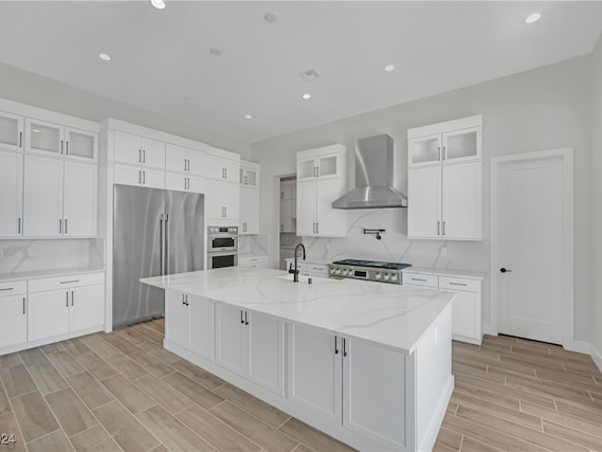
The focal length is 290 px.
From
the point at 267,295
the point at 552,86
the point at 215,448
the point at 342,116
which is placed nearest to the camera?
the point at 215,448

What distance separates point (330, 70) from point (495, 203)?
264cm

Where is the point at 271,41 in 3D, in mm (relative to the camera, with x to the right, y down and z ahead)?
(-299, -1840, 2896)

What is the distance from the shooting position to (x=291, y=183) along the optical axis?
7043 millimetres

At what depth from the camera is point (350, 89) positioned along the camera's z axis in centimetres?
397

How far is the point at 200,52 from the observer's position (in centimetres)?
306

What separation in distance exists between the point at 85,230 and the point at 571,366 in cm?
575

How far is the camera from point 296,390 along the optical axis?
2.03 meters

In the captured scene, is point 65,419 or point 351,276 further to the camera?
point 351,276

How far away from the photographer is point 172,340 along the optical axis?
3.07 meters

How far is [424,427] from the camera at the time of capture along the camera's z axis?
1.71m

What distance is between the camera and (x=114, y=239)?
3780mm

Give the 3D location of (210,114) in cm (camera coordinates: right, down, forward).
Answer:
(-153, -186, 483)

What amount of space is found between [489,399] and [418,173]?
2699 mm

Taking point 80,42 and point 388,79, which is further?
point 388,79

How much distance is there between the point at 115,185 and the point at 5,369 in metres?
2.23

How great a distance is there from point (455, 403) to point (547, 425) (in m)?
0.56

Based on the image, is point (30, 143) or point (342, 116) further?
point (342, 116)

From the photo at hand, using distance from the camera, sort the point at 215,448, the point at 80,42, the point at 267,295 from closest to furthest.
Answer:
the point at 215,448 → the point at 267,295 → the point at 80,42

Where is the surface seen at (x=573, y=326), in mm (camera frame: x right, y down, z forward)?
(3034, 1119, 3308)

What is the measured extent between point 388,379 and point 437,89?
3.84 meters

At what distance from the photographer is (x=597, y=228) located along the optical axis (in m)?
3.01

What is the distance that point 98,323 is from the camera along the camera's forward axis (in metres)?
3.70
